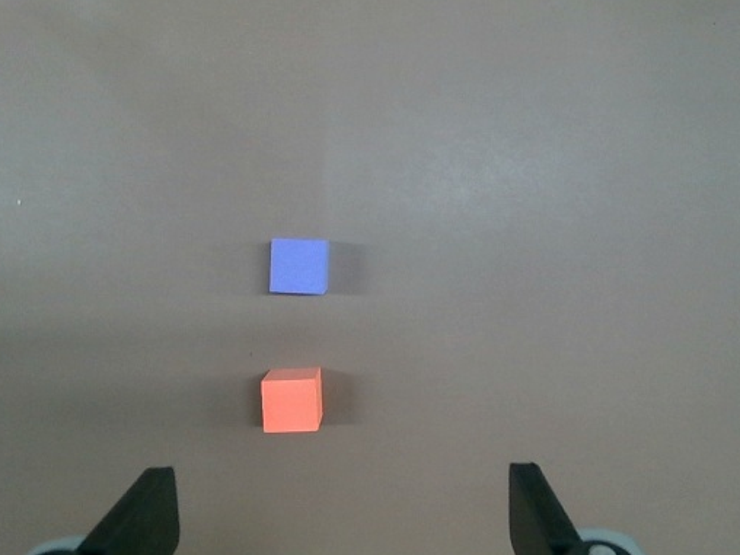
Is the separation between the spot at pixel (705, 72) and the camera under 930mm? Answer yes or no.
Yes.

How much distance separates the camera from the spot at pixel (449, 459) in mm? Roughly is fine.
Its depth is about 715mm.

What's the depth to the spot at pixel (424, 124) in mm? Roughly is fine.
677mm or so.

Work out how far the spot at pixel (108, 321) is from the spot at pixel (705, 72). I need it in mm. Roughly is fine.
Around 793mm.

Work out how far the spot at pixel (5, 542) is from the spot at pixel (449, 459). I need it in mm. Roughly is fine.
579mm or so.

